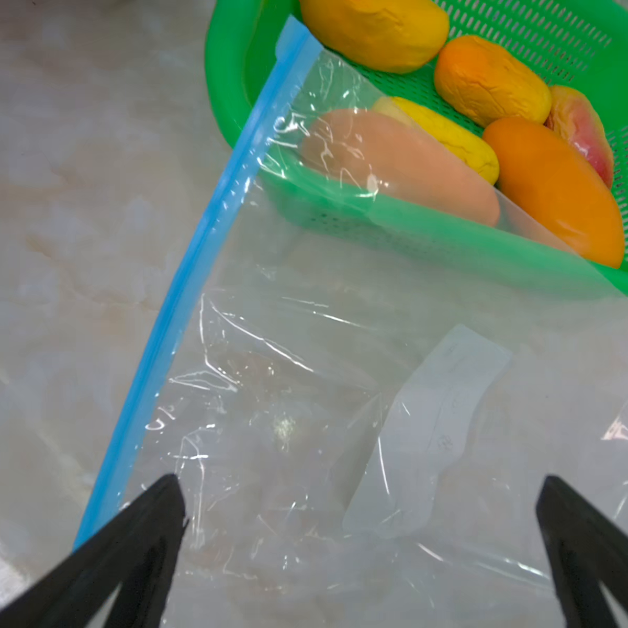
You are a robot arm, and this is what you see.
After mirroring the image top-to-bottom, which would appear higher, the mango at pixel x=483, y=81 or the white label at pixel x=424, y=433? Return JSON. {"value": "the white label"}
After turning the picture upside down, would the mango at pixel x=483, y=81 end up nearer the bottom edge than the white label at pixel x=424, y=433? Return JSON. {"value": "yes"}
